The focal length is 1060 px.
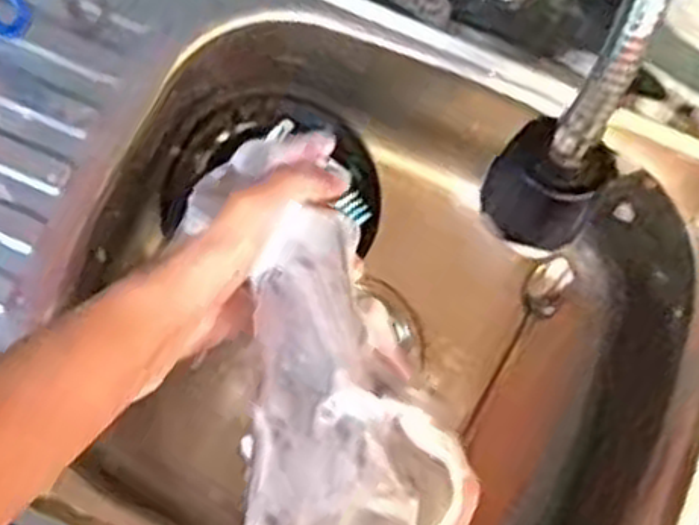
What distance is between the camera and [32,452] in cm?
45.9

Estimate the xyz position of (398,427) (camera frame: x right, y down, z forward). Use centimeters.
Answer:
(2.1, 7.6, 49.5)

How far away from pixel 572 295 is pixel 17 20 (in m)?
0.43

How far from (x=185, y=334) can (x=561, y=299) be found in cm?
34.5

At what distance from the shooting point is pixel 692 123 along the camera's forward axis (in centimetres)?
71.3

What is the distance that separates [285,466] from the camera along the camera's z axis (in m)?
0.47

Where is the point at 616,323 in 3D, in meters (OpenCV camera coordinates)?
(0.181, 0.043, 0.765)

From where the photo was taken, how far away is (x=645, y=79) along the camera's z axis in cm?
73.2

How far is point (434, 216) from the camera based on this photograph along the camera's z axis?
31.58 inches

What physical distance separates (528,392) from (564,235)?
0.30m

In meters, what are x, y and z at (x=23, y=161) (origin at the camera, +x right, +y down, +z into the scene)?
(-0.206, -0.063, 0.649)

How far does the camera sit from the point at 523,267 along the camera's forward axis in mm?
793

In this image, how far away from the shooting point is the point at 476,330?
792 millimetres

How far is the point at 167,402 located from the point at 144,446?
39 mm

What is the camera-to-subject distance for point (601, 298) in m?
0.77

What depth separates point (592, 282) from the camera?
2.548 ft
